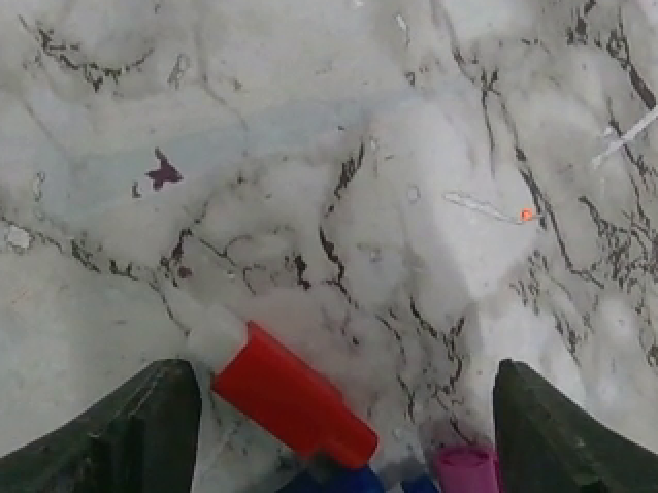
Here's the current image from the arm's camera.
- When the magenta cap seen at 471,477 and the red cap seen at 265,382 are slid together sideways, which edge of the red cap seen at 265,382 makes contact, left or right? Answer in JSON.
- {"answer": "right"}
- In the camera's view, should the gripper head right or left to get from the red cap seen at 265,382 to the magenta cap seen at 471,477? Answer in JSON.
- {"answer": "right"}
